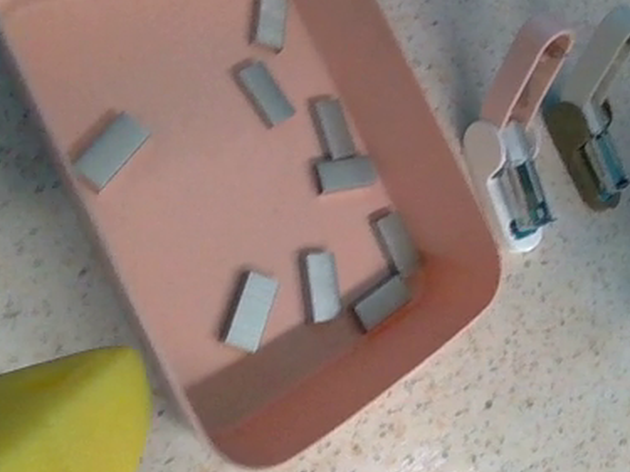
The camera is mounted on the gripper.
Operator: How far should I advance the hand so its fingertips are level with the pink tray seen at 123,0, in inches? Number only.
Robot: 6.9
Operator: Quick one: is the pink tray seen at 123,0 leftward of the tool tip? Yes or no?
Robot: yes
